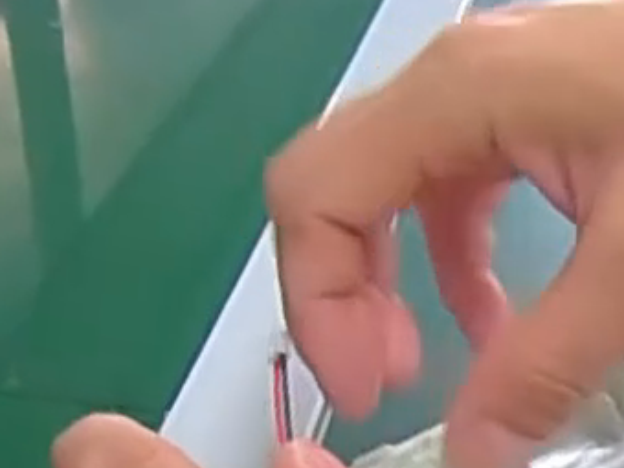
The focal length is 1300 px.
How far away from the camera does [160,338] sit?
77.34 inches

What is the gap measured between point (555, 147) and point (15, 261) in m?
1.495

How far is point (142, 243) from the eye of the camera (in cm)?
215.6

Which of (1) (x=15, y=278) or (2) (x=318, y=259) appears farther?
(1) (x=15, y=278)

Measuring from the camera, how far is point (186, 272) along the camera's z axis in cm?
210.3

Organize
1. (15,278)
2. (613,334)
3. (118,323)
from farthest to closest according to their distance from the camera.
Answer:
(118,323) > (15,278) > (613,334)

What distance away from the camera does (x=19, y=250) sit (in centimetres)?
168.0

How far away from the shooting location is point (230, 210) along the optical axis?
2220 millimetres

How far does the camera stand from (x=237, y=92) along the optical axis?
2.227 metres

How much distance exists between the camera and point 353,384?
0.262 metres

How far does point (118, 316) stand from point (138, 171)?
1.164ft

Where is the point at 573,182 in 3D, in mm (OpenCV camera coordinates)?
(50, -10, 251)

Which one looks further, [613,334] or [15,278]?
[15,278]

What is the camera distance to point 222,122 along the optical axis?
2.196 meters

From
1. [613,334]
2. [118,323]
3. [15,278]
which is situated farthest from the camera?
[118,323]

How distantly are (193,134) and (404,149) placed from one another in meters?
1.958

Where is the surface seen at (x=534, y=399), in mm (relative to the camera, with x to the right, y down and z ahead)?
(42, 31, 247)

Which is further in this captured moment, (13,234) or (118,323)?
(118,323)

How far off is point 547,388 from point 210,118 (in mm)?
1975

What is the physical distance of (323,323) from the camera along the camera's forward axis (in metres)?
0.260

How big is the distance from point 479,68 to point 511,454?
0.075 m

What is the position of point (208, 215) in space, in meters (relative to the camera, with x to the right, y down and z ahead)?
(-0.176, -0.031, 2.213)

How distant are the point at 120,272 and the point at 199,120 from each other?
1.223 ft
